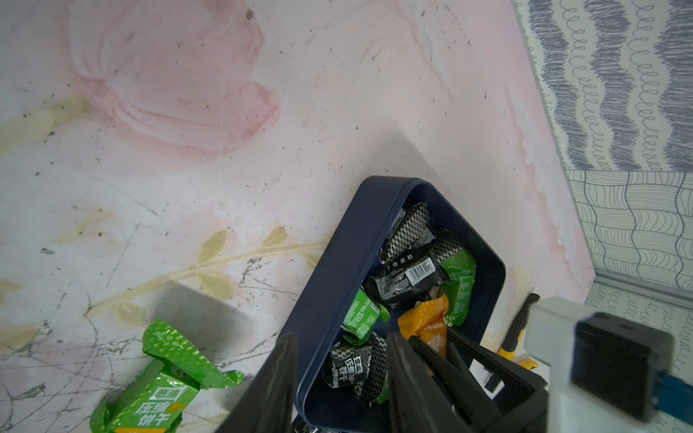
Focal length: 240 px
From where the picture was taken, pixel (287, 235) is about 19.9 centimeters away.
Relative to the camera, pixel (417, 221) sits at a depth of 23.5 centimeters.
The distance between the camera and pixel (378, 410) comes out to 24.1 centimeters.
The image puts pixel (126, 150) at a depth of 14.3 centimeters.
